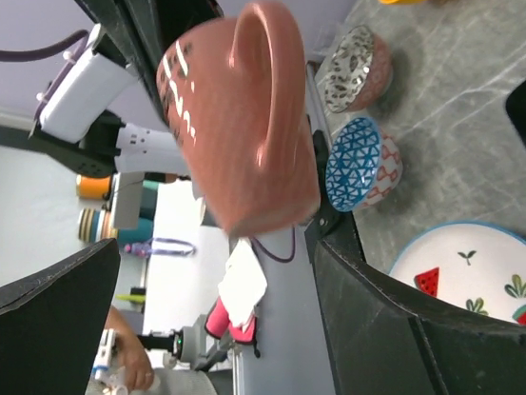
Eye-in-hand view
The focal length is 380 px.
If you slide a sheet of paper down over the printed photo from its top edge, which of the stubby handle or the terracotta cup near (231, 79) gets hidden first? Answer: The stubby handle.
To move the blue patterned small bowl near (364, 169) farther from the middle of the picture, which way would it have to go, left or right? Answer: Right.
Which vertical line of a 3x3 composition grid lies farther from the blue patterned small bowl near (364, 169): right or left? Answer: Left.
